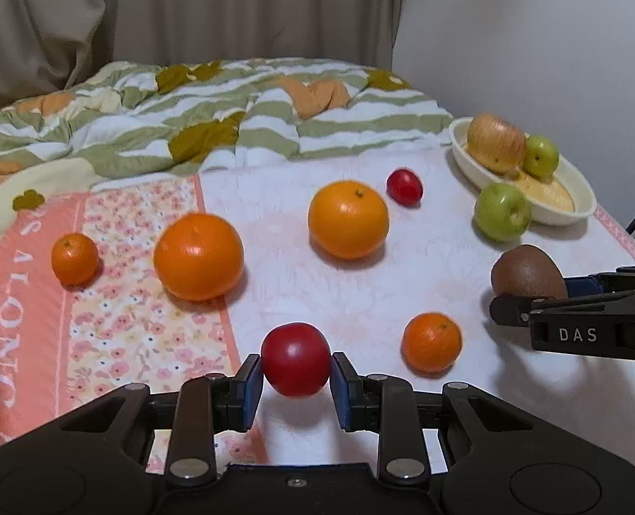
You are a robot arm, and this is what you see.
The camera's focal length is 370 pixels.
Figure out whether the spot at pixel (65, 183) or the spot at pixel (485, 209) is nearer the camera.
the spot at pixel (485, 209)
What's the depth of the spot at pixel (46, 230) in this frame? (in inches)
roughly 9.8 inches
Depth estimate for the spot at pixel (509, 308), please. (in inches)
roughly 8.0 inches
